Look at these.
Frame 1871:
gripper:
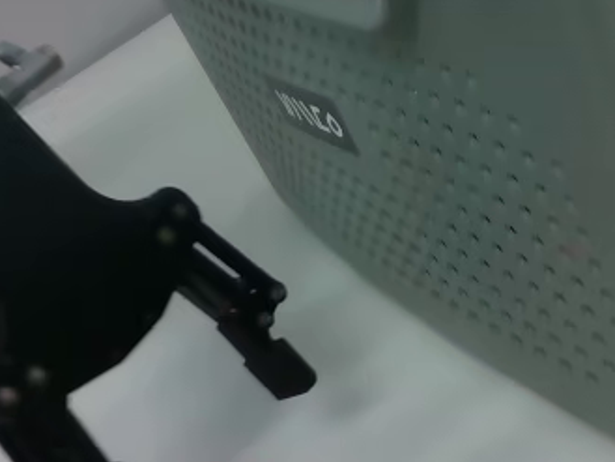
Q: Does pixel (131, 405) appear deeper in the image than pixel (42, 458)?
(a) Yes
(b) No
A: a
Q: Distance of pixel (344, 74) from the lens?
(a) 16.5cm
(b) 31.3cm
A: b
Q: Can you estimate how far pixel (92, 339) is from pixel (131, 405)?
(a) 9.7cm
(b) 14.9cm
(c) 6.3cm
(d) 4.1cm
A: b
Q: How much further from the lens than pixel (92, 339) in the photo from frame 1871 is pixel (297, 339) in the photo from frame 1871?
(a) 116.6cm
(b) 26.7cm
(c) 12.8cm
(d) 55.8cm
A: c
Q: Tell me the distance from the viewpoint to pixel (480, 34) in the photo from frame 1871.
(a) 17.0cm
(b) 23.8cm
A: b
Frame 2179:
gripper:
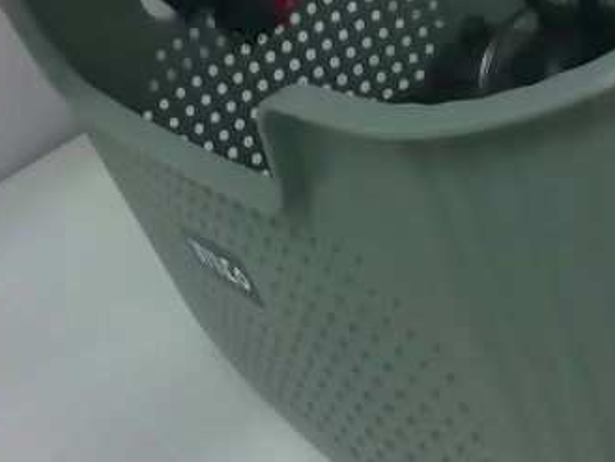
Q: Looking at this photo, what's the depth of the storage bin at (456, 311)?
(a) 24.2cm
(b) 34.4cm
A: a
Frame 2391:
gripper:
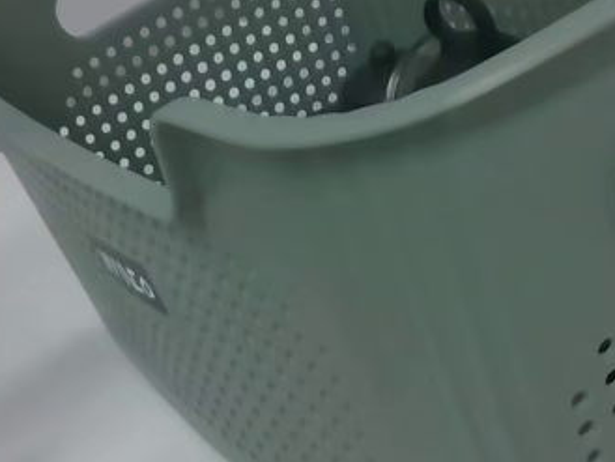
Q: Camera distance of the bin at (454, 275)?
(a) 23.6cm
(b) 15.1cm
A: a
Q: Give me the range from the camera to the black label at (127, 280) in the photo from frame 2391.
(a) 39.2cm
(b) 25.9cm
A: a
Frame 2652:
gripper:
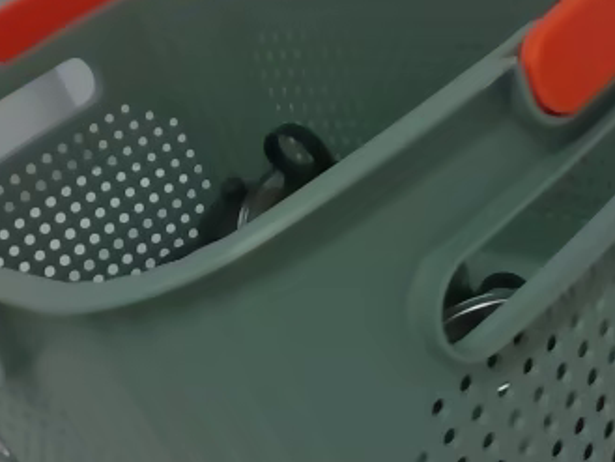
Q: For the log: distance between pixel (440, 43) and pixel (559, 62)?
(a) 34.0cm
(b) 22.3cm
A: b
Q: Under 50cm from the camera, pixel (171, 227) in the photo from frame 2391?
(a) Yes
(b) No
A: a
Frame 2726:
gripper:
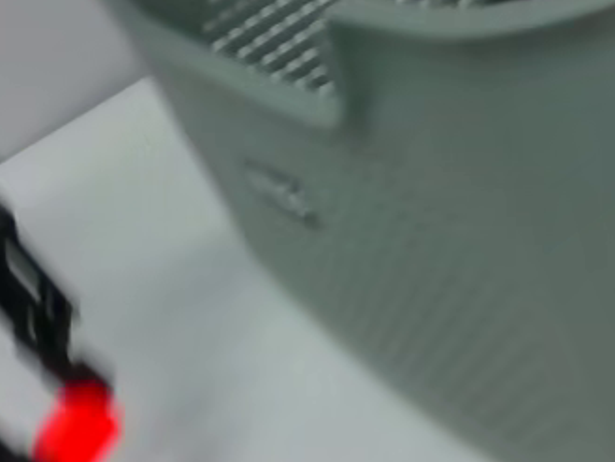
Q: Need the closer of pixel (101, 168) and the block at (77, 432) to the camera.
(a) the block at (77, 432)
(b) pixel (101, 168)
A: a
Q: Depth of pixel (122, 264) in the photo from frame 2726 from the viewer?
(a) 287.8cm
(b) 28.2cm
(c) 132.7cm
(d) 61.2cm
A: d
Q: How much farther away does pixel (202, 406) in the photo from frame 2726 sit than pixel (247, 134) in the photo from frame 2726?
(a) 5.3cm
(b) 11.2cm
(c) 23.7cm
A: b
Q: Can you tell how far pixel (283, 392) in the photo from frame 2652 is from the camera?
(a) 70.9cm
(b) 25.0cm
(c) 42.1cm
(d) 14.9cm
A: b
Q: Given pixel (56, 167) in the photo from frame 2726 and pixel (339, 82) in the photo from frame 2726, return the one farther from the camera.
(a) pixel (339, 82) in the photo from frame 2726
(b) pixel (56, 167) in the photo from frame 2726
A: b
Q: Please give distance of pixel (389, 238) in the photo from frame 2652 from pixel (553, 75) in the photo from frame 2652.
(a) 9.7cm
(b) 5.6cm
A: b
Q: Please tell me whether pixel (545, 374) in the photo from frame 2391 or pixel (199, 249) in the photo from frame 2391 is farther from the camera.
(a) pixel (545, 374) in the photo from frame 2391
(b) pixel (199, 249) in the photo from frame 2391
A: b
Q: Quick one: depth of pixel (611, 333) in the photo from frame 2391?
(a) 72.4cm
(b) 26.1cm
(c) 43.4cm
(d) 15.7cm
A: b
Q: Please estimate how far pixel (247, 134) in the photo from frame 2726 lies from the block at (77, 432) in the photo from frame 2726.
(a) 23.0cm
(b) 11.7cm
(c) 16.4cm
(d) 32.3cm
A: b
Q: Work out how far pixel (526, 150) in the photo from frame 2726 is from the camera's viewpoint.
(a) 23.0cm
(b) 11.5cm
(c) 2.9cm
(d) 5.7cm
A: a
